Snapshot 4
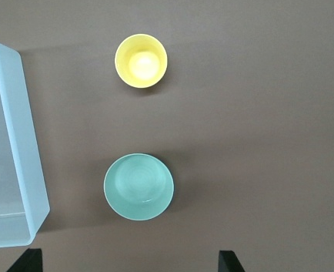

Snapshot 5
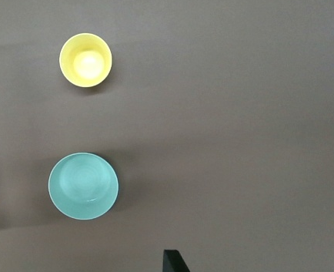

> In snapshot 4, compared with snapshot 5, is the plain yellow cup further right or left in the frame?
right
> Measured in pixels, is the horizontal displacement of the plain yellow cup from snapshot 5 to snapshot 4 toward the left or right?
right
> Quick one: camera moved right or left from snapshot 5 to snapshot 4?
left
